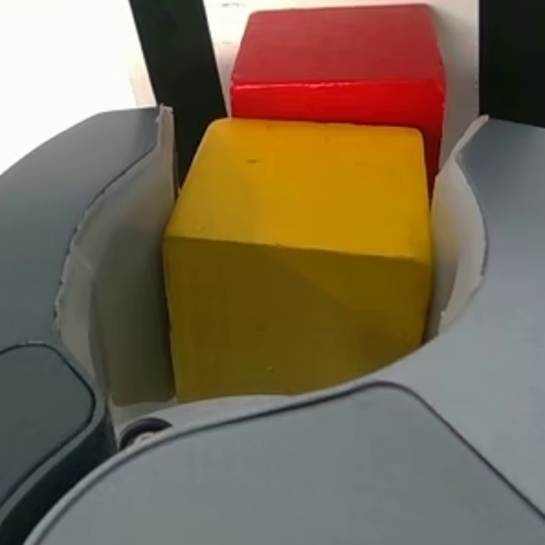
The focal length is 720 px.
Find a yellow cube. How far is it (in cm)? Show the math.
Location: (298, 232)
Edge pixels: (166, 262), (430, 247)
Apparent size = √((430 − 166)² + (262 − 247)²) = 264 px
Real size ≈ 3.9 cm
Depth = focal length × real size ÷ apparent size = 720 × 3.9 ÷ 264 = 10.6 cm
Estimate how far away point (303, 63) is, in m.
0.14
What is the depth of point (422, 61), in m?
0.14
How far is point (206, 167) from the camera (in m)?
0.12
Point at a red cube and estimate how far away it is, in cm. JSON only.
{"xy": [318, 63], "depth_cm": 14.1}
